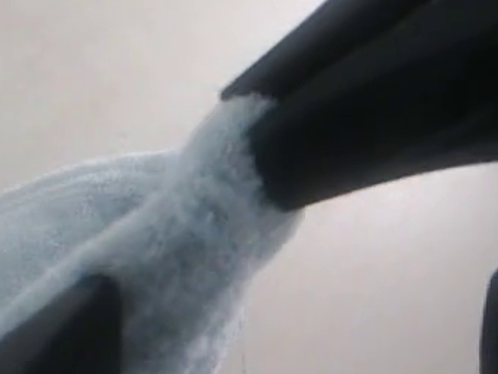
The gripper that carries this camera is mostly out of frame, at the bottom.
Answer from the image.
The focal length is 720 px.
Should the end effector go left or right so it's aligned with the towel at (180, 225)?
Left
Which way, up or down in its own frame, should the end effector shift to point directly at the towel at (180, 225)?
Up
